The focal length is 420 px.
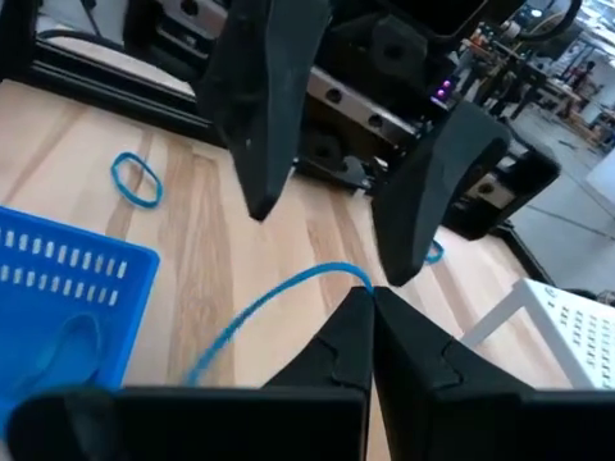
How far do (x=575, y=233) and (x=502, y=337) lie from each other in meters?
3.823

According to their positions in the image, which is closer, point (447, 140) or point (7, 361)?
point (447, 140)

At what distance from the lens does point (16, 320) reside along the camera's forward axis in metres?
0.263

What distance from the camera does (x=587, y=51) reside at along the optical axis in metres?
4.509

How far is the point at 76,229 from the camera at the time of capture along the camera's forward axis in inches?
10.22

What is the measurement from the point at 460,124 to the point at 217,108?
0.090m

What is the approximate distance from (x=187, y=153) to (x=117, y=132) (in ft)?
0.242

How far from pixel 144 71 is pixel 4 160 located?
257 mm

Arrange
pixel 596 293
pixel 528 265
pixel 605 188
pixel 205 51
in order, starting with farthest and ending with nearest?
pixel 605 188 → pixel 596 293 → pixel 528 265 → pixel 205 51

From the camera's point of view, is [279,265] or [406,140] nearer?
[406,140]

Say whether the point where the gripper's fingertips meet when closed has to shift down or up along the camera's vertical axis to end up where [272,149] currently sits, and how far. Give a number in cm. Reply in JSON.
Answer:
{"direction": "up", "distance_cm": 4.0}

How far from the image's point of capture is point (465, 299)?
0.512 m

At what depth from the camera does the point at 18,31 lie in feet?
1.369

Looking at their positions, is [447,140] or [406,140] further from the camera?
[406,140]

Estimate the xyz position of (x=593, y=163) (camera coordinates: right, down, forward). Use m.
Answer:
(3.498, -0.822, 4.863)

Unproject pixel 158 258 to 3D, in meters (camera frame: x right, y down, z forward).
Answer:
(-0.094, 0.018, 0.270)

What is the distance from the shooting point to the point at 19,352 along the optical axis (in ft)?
0.822

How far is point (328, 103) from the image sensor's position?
0.169m

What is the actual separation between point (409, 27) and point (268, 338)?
0.252m

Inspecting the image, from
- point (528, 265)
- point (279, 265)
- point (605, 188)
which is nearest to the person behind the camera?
point (279, 265)

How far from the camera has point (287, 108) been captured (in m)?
0.119

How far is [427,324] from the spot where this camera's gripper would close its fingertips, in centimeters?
3.0

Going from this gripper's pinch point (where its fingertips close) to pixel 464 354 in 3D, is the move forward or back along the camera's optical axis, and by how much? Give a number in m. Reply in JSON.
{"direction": "back", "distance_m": 0.041}

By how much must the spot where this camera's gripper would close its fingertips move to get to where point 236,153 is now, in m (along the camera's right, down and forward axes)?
(-0.039, -0.044, 0.026)

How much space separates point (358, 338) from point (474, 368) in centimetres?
2.1

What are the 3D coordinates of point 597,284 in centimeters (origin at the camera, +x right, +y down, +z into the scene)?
(215.4, 40.4, 294.9)

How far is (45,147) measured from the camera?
39.0 cm
